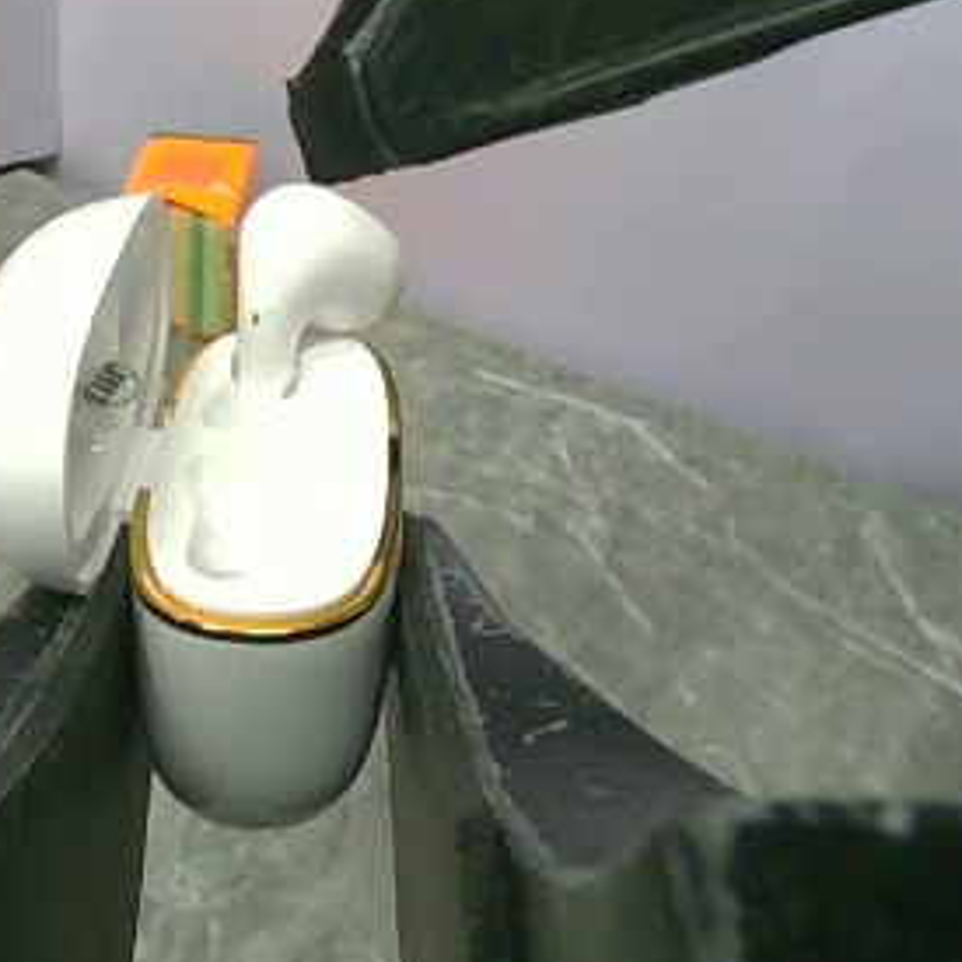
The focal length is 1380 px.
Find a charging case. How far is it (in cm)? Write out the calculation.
Pixel: (260, 508)
Edges: (18, 250), (379, 705)
Size in pixels = √((379 − 18)² + (705 − 250)²) = 581 px
Real size ≈ 5.1 cm
Depth = focal length × real size ÷ size in pixels = 1380 × 5.1 ÷ 581 = 12.1 cm
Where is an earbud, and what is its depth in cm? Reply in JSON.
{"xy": [323, 264], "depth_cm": 13.9}
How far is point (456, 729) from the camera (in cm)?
8.7
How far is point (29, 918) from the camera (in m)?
0.08
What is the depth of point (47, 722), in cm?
8.8
